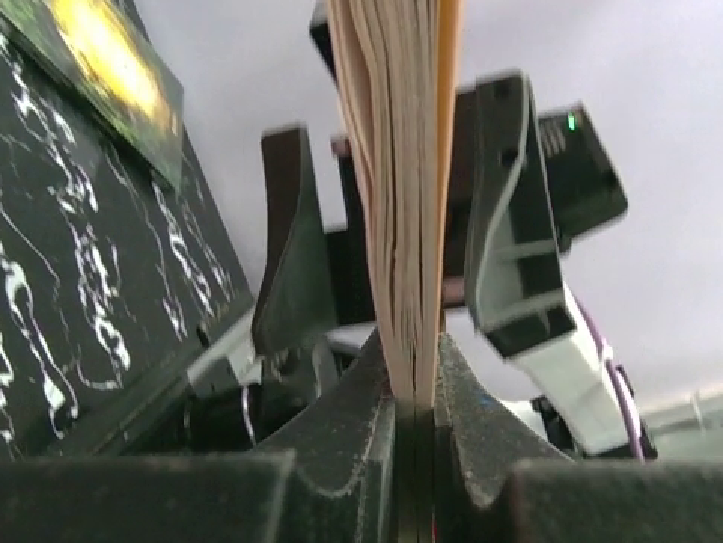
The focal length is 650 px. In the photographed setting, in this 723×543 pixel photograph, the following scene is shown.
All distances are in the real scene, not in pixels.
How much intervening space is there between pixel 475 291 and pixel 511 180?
0.193 feet

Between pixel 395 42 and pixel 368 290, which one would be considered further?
pixel 368 290

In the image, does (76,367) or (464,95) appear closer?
(464,95)

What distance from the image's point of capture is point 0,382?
0.390 m

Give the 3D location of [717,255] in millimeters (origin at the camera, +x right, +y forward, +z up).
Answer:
(419, 725, 18)

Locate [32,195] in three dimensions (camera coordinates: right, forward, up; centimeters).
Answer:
(-22.3, 46.5, 5.2)

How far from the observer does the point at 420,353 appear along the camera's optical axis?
0.105 metres

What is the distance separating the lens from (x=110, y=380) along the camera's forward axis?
482 millimetres

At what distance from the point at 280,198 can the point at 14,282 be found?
222 mm

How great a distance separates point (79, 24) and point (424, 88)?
1.821ft

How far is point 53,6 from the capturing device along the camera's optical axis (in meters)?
0.534

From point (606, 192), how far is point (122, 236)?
387 mm

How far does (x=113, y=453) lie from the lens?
46.2 cm

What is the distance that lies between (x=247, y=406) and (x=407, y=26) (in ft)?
1.518

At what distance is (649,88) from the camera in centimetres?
68.7

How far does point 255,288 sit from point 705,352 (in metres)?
0.558

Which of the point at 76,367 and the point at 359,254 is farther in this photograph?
the point at 76,367

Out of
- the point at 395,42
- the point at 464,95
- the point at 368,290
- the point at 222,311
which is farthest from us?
the point at 222,311

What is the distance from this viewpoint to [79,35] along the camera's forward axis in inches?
21.89

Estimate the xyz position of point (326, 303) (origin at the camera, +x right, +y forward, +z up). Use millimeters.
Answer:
(-16, 308, -15)

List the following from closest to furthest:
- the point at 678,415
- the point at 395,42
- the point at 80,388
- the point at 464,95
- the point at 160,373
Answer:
1. the point at 395,42
2. the point at 464,95
3. the point at 80,388
4. the point at 160,373
5. the point at 678,415

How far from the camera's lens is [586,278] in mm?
757

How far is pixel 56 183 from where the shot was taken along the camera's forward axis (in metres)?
0.495
